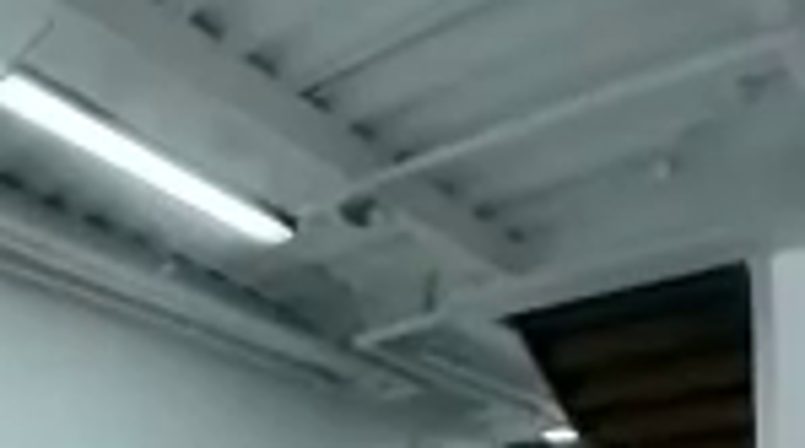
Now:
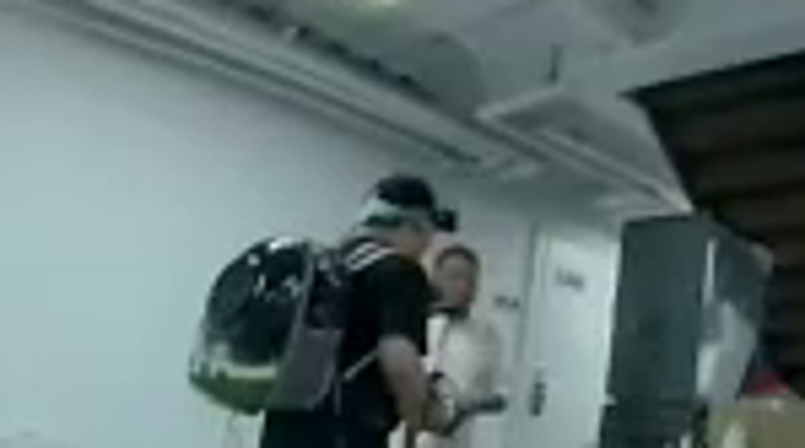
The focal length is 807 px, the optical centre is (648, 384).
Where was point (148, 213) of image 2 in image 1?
[26, 441]
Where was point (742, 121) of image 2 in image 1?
[614, 340]
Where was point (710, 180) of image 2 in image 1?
[585, 397]
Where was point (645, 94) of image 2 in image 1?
[519, 320]
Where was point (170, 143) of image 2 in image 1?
[46, 374]
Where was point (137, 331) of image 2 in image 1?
out of view
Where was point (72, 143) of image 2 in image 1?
out of view
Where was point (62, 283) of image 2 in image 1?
out of view
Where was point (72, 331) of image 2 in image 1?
out of view
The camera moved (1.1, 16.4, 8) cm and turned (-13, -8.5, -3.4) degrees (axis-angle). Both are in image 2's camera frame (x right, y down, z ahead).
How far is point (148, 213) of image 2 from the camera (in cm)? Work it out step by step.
In image 1: (26, 441)
Lens distortion: too large to triangulate
Depth ≈ 314.3 cm
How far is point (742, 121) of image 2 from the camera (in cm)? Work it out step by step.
In image 1: (614, 340)
Lens distortion: too large to triangulate
Depth ≈ 371.8 cm
